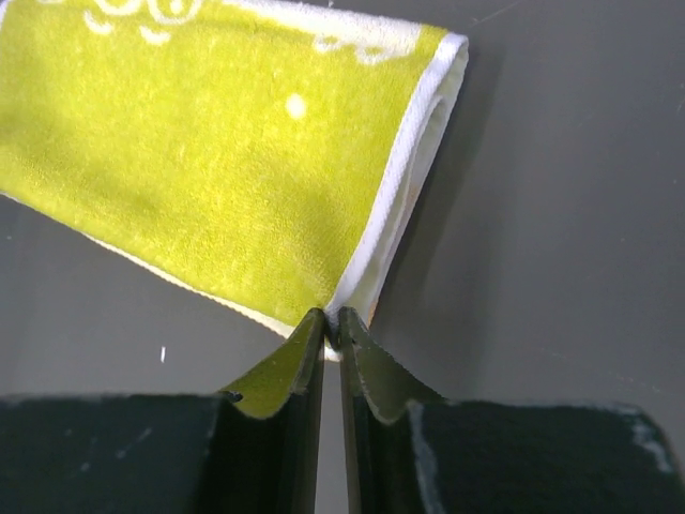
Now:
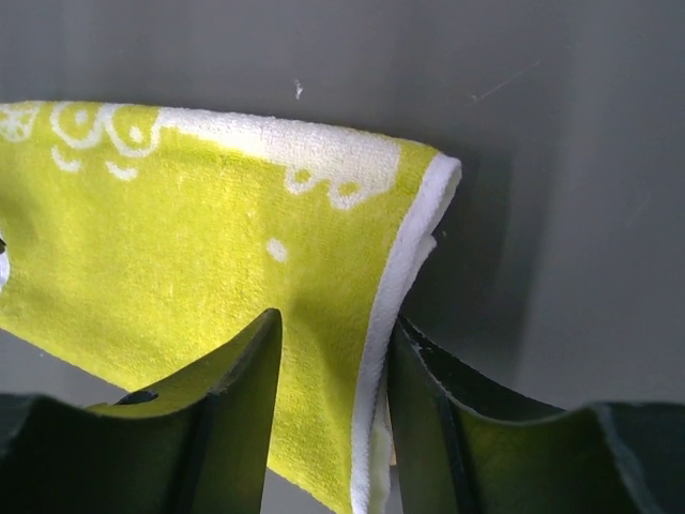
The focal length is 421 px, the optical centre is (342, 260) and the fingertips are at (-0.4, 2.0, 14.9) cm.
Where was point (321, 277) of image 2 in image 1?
[335, 129]
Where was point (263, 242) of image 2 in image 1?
[283, 100]
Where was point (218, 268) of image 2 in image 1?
[234, 129]
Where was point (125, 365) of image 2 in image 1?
[114, 214]
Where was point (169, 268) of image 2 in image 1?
[184, 131]
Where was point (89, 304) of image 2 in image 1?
[86, 164]
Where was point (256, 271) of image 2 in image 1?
[270, 130]
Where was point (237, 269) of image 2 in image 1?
[252, 129]
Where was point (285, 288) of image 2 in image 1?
[295, 144]
